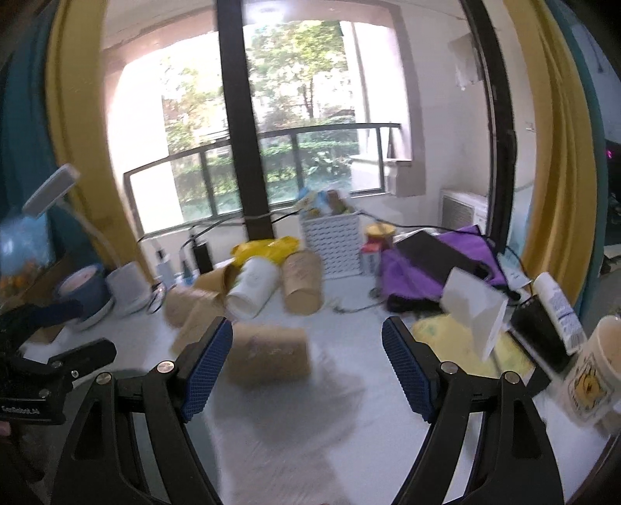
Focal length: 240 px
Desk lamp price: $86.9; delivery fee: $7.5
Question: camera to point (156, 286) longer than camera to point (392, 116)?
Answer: no

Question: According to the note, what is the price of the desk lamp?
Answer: The desk lamp costs $86.9.

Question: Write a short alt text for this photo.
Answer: Black gripper jaws over a messy white tabletop beside a window.

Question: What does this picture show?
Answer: A gripper's two open black jaws reach over a cluttered white surface holding paper cups, a white basket, purple fabric and other items, in front of a window with yellow and blue curtains.

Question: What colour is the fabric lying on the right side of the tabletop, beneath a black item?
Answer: The fabric is purple.

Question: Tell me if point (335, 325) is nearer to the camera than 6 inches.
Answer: no

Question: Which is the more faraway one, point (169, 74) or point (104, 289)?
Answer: point (169, 74)

